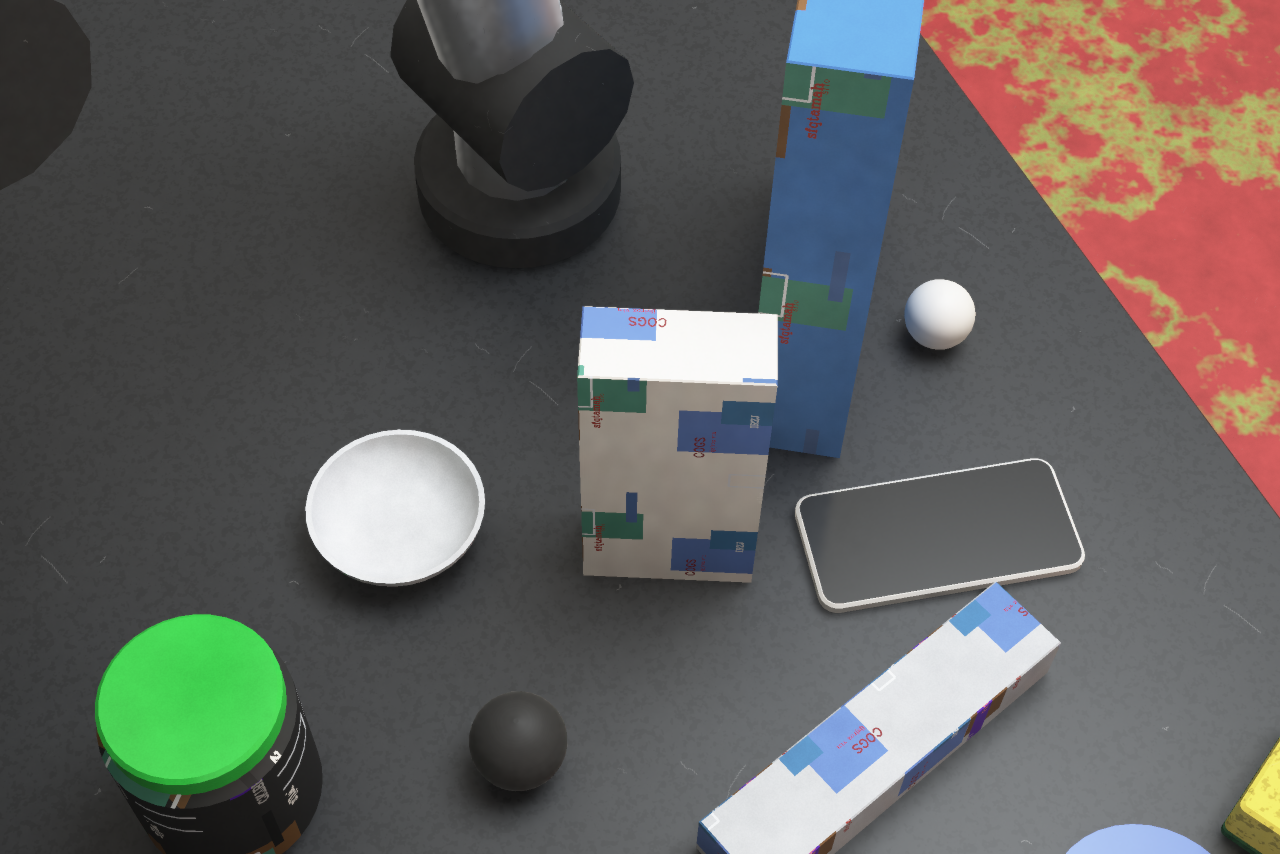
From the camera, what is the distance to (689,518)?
2.930ft

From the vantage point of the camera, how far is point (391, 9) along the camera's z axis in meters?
1.18

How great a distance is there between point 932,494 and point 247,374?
389 millimetres

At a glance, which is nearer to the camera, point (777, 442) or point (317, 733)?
point (317, 733)

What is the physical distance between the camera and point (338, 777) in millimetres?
885

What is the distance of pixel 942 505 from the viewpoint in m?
0.96

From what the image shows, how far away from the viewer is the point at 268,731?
0.78m

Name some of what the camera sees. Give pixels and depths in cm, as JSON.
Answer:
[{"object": "bowl", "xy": [395, 507], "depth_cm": 96.5}, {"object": "ball", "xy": [939, 314], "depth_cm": 100.1}]

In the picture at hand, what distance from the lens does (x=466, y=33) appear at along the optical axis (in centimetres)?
92.2

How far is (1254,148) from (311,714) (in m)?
1.72

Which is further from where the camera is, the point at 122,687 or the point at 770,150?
the point at 770,150

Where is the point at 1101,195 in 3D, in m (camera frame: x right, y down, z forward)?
(0.570, -0.286, 2.215)

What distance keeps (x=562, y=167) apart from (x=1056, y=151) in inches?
54.38

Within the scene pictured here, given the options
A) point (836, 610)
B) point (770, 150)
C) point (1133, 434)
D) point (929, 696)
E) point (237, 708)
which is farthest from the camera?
point (770, 150)

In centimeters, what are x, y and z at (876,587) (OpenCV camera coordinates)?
(12.4, 8.4, 93.7)

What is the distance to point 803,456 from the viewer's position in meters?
0.99

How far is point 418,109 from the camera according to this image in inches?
44.44

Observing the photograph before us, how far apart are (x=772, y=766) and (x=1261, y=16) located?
6.090 ft
